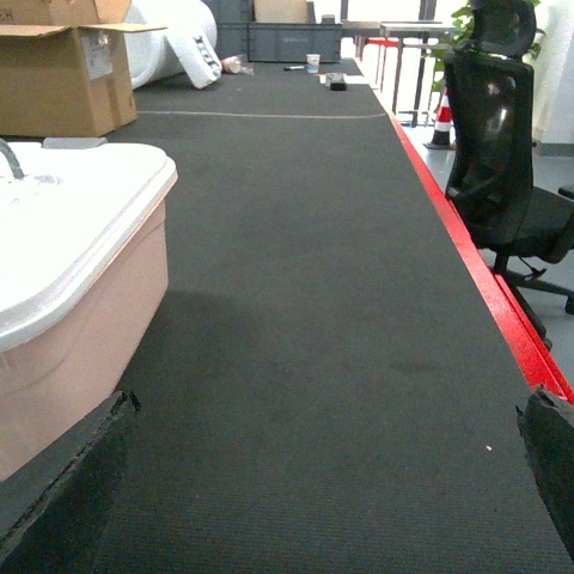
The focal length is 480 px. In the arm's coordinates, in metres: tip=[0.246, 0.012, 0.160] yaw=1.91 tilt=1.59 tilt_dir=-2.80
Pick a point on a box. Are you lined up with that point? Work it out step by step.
Box: pixel (24, 358)
Going straight down, the gripper lands: below the picture
Error right in the picture ≈ -0.154 m
Error up in the picture ≈ 0.135 m
Picture right, in the arm's axes = (cos(yaw), sin(yaw)) = (cos(1.91), sin(1.91)) = (-0.333, 0.943)
Picture up, in the arm's axes = (-sin(yaw), cos(yaw)) = (-0.943, -0.333)
Move = error right × picture right + error up × picture up = -0.154 × (-0.333, 0.943) + 0.135 × (-0.943, -0.333) = (-0.076, -0.190) m
New position = tip + move = (0.246, 0.012) + (-0.076, -0.190) = (0.170, -0.178) m
Distance to move = √((-0.076)² + (-0.190)²) = 0.205 m
Lined up (within 0.02 m)? 0.205 ≥ 0.02, so no
